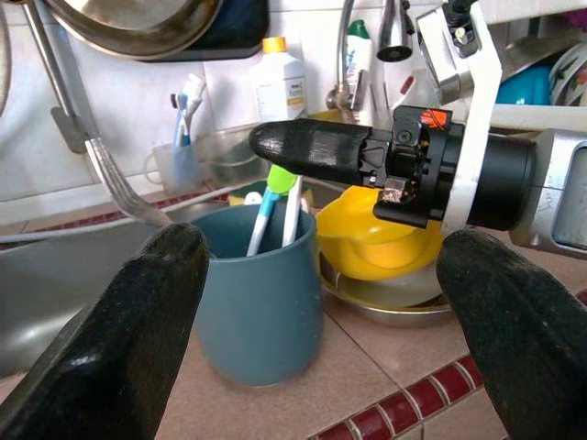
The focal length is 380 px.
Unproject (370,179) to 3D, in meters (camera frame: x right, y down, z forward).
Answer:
(0.038, -0.019, 0.187)

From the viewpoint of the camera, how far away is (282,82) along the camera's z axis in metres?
0.610

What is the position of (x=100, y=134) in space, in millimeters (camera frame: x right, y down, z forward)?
(-320, -136, 602)

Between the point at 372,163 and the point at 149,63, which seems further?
the point at 149,63

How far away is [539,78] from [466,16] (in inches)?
28.23

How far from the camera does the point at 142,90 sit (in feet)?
2.008

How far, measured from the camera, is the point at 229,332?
8.22 inches

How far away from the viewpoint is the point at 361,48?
70.1cm

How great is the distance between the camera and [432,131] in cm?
17.7

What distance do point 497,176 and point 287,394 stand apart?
170 millimetres

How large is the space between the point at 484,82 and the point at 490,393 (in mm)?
135

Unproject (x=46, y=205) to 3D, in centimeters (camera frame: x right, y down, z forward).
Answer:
(-40.6, -1.8, 59.8)

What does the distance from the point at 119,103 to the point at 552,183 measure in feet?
2.042

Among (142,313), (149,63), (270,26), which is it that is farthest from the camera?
(270,26)

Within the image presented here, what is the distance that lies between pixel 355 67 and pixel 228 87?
0.822ft

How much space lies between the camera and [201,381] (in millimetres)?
239

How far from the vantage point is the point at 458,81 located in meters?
0.175

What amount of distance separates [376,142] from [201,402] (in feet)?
0.606

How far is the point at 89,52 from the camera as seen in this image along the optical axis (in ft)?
1.852

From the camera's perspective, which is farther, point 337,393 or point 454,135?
point 337,393

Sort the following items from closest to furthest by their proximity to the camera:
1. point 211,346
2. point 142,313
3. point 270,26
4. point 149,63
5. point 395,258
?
1. point 142,313
2. point 211,346
3. point 395,258
4. point 149,63
5. point 270,26

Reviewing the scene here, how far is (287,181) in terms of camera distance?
0.233m

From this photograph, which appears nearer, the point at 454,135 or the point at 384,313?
the point at 454,135
